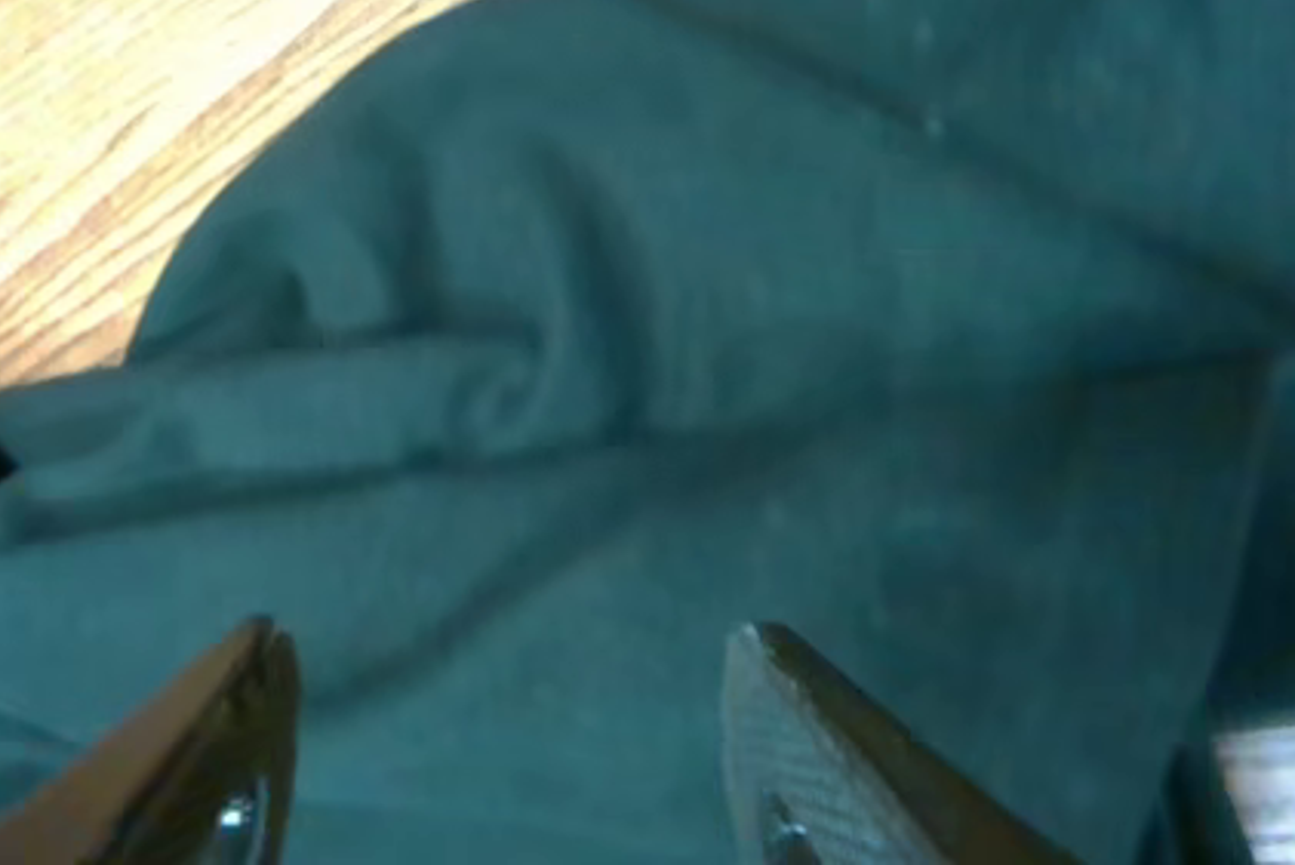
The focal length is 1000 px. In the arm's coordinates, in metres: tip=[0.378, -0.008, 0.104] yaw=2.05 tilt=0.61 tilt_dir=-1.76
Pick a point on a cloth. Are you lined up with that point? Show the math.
Cloth: pixel (819, 293)
Spot straight below the gripper: (768, 474)
Gap right in the image: about 0.005 m
Gap up in the image: about 0.031 m
Image right, in the arm's axes = (cos(yaw), sin(yaw)) = (cos(2.05), sin(2.05)) = (-0.461, 0.887)
Image up, in the arm's axes = (-sin(yaw), cos(yaw)) = (-0.887, -0.461)
Move = gap right * image right + gap up * image up = 0.005 * (-0.461, 0.887) + 0.031 * (-0.887, -0.461) = (-0.030, -0.010) m
Target = tip + move = (0.378, -0.008) + (-0.030, -0.010) = (0.348, -0.018) m
Distance to move = sqrt((-0.030)^2 + (-0.010)^2) = 0.032 m
Lined up (within 0.02 m)? 0.032 >= 0.02, so no
